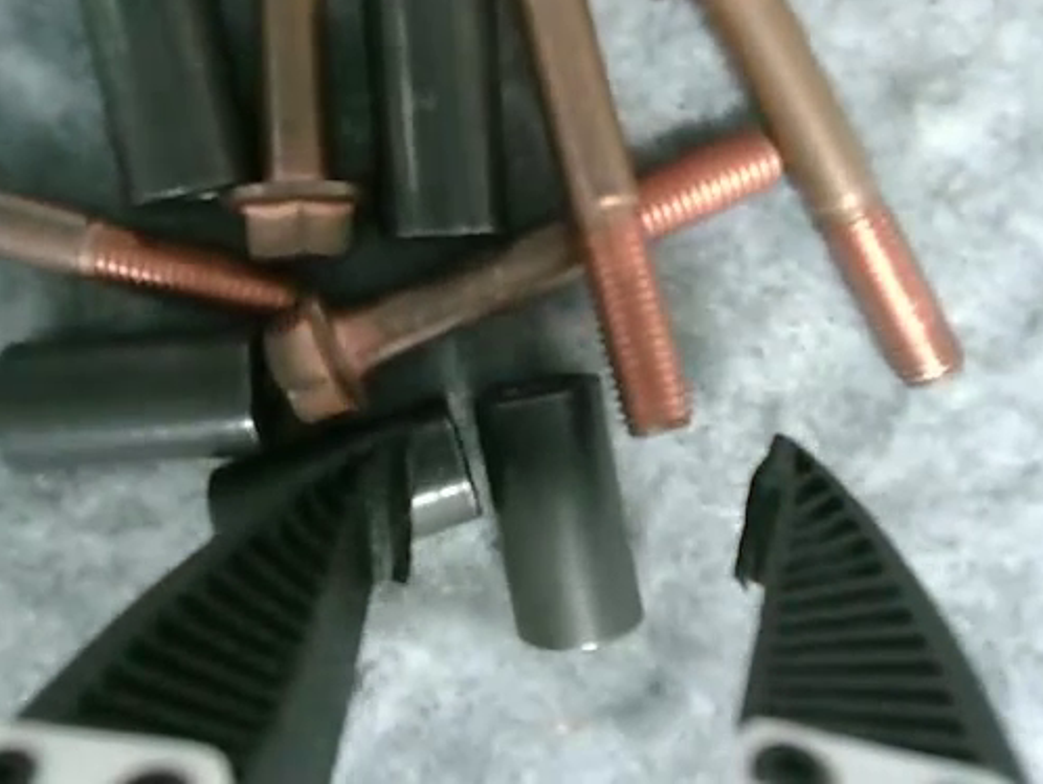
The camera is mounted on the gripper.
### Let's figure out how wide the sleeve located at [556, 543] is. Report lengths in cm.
1.7 cm

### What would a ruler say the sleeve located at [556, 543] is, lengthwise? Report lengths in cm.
3.6 cm

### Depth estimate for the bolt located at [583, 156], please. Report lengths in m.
0.118 m

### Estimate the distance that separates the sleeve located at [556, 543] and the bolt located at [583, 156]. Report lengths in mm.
51 mm

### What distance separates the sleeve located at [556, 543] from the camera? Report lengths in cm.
12.4 cm

